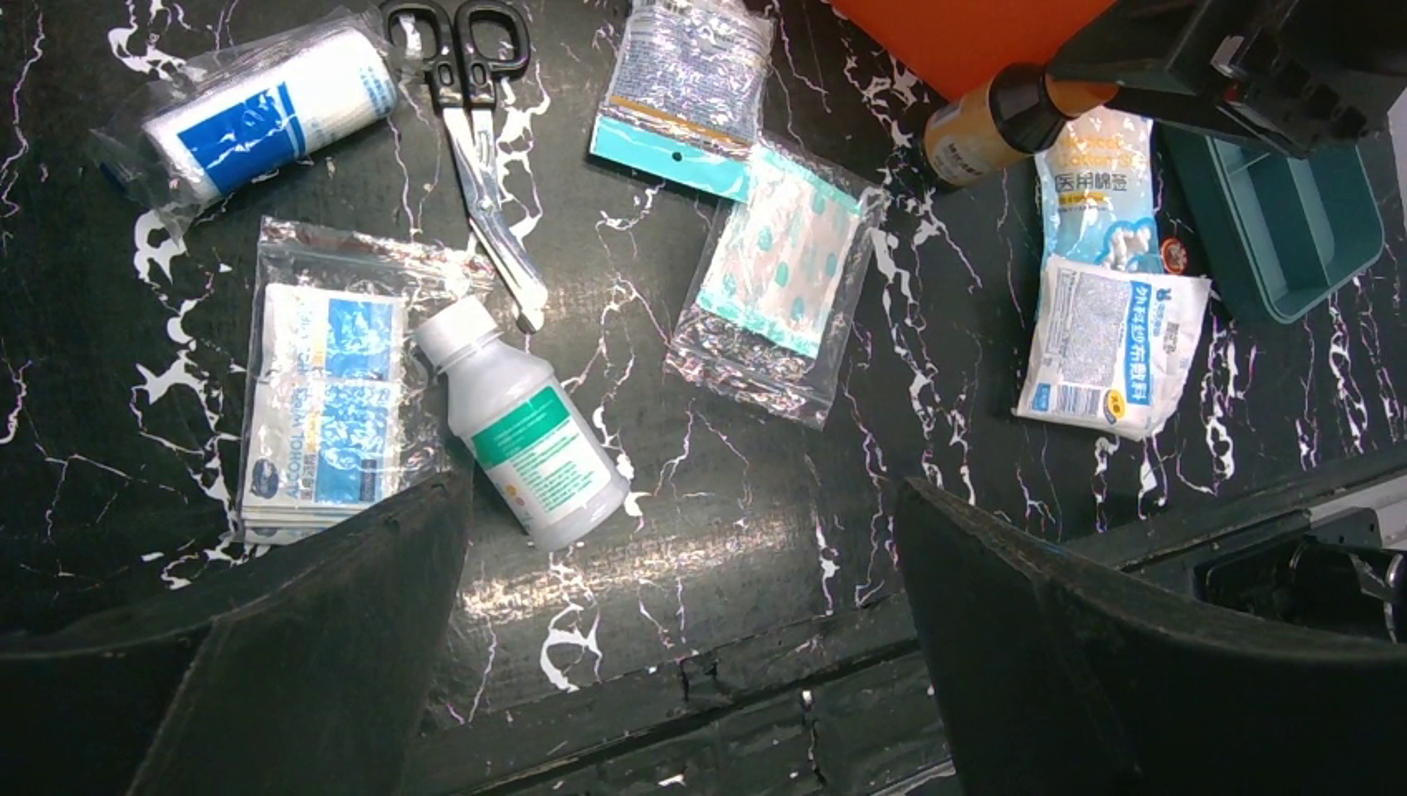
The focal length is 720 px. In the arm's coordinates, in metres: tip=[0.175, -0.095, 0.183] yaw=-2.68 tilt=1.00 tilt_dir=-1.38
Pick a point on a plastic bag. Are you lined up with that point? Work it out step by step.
Plastic bag: at (759, 339)
Spot straight below the gripper: (548, 474)
Offset right in the image ≈ 0.110 m
Offset up in the image ≈ 0.064 m
Image right, in the arm's axes = (cos(yaw), sin(yaw)) = (cos(-2.68), sin(-2.68)) = (-0.895, -0.445)
Image up, in the arm's axes = (-sin(yaw), cos(yaw)) = (0.445, -0.895)
Move = offset right × image right + offset up × image up = 0.110 × (-0.895, -0.445) + 0.064 × (0.445, -0.895) = (-0.070, -0.106) m
Goal = tip + move = (0.175, -0.095) + (-0.070, -0.106) = (0.105, -0.201) m
Length of the move = √((-0.070)² + (-0.106)²) = 0.127 m
Lined up (within 0.02 m)? 0.127 ≥ 0.02, so no
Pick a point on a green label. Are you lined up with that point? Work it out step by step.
Green label: at (520, 430)
Spot straight below the gripper: (548, 474)
Offset right in the image ≈ -0.011 m
Offset up in the image ≈ 0.017 m
Image right, in the arm's axes = (cos(yaw), sin(yaw)) = (cos(-2.68), sin(-2.68)) = (-0.895, -0.445)
Image up, in the arm's axes = (-sin(yaw), cos(yaw)) = (0.445, -0.895)
Move = offset right × image right + offset up × image up = -0.011 × (-0.895, -0.445) + 0.017 × (0.445, -0.895) = (0.017, -0.010) m
Goal = tip + move = (0.175, -0.095) + (0.017, -0.010) = (0.192, -0.105) m
Length of the move = √(0.017² + (-0.010)²) = 0.01972 m
Lined up (within 0.02 m)? 0.01972 < 0.02, so yes
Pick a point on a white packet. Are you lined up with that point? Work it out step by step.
White packet: at (1120, 319)
Spot straight below the gripper: (548, 474)
Offset right in the image ≈ 0.325 m
Offset up in the image ≈ 0.086 m
Image right, in the arm's axes = (cos(yaw), sin(yaw)) = (cos(-2.68), sin(-2.68)) = (-0.895, -0.445)
Image up, in the arm's axes = (-sin(yaw), cos(yaw)) = (0.445, -0.895)
Move = offset right × image right + offset up × image up = 0.325 × (-0.895, -0.445) + 0.086 × (0.445, -0.895) = (-0.253, -0.222) m
Goal = tip + move = (0.175, -0.095) + (-0.253, -0.222) = (-0.078, -0.317) m
Length of the move = √((-0.253)² + (-0.222)²) = 0.337 m
Lined up (within 0.02 m)? 0.337 ≥ 0.02, so no
